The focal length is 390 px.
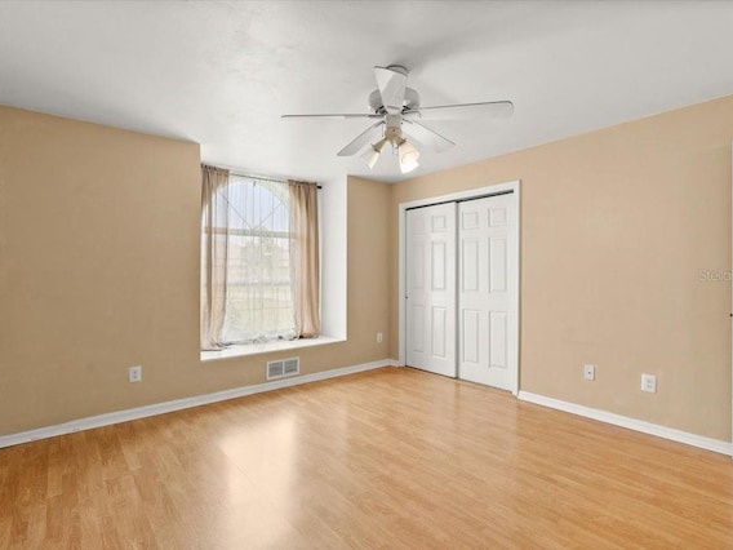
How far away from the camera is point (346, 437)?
2948 millimetres

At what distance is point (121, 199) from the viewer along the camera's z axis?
322 cm

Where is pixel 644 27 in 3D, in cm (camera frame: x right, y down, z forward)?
(138, -123, 201)

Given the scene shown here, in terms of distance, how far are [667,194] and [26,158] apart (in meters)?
4.77

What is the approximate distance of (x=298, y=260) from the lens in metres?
5.01

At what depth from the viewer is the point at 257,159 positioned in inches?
163

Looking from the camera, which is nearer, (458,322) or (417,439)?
(417,439)

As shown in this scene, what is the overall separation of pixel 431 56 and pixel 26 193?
2.98m

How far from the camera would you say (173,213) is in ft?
11.5

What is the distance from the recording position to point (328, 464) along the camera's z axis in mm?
2525

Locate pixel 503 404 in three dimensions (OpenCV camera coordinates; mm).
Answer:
(1277, 1210, 3725)

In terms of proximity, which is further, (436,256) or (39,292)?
(436,256)

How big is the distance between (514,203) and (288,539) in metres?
3.47

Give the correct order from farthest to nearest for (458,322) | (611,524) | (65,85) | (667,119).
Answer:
1. (458,322)
2. (667,119)
3. (65,85)
4. (611,524)

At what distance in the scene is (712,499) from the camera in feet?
7.25

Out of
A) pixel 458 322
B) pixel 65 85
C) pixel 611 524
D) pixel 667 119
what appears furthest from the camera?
pixel 458 322

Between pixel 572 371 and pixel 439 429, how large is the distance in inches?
53.9

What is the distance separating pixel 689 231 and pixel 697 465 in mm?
1583

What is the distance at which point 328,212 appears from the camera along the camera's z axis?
5187 mm

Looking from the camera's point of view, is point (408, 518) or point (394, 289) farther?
point (394, 289)

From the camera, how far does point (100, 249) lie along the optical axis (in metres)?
3.11

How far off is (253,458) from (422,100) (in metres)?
2.69

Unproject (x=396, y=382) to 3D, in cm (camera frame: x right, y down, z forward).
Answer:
(34, 122, 446)
